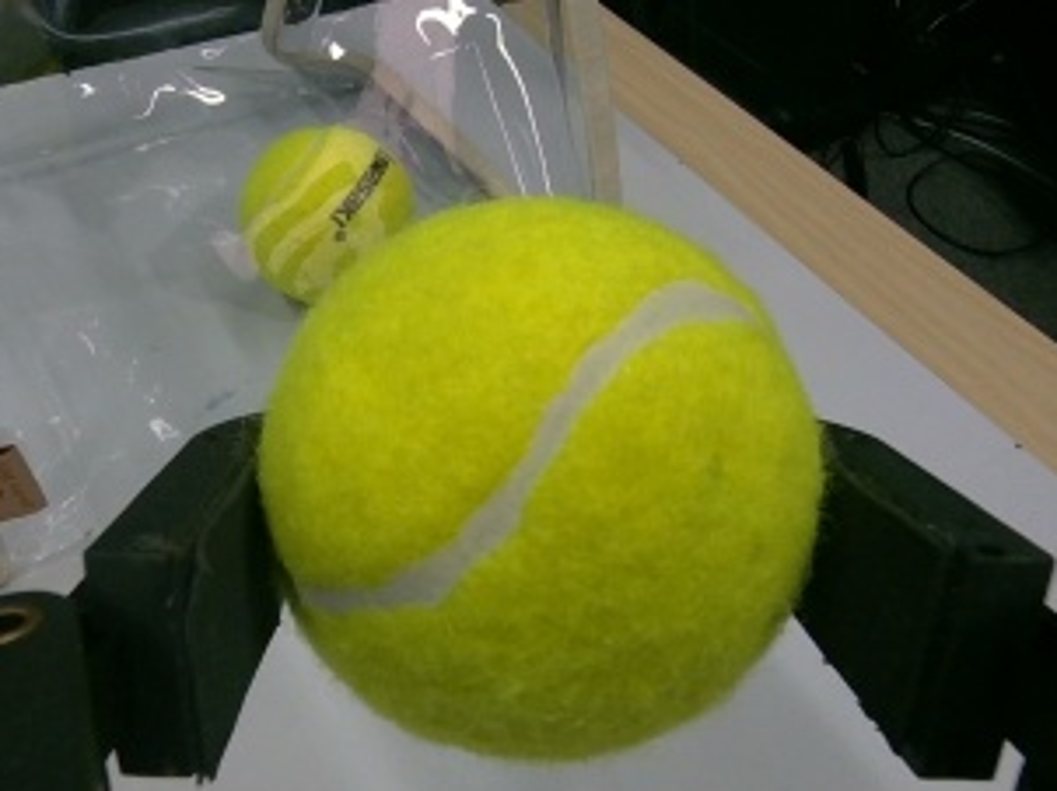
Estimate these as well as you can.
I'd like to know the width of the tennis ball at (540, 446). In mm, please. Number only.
58
